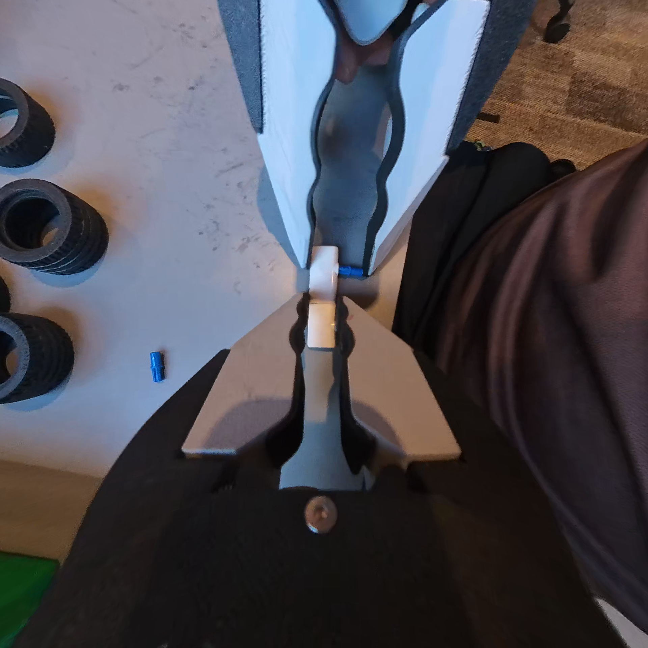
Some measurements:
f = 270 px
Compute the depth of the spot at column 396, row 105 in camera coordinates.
~0.103 m
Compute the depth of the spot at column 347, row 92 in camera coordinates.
~0.166 m
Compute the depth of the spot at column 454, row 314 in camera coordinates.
~0.225 m
